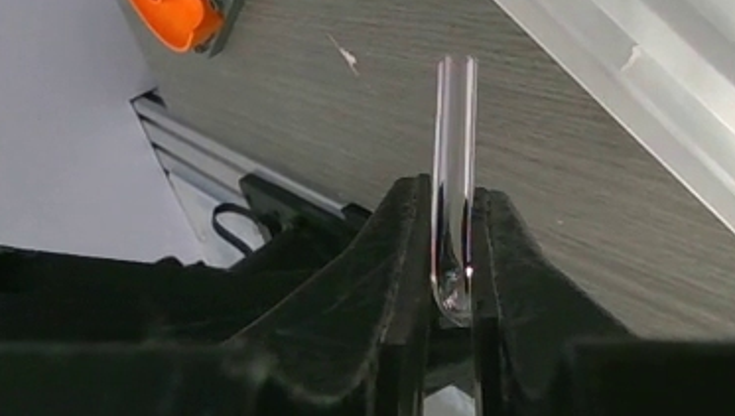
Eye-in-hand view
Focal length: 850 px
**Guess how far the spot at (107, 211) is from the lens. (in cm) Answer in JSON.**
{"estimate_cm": 78.7}

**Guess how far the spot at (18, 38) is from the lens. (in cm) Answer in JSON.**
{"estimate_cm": 69.6}

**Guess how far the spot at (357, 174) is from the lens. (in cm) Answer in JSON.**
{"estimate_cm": 46.0}

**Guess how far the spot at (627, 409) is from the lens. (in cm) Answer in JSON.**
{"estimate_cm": 3.3}

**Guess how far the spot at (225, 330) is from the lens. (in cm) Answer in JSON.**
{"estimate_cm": 15.5}

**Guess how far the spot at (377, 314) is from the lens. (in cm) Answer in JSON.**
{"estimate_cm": 9.0}

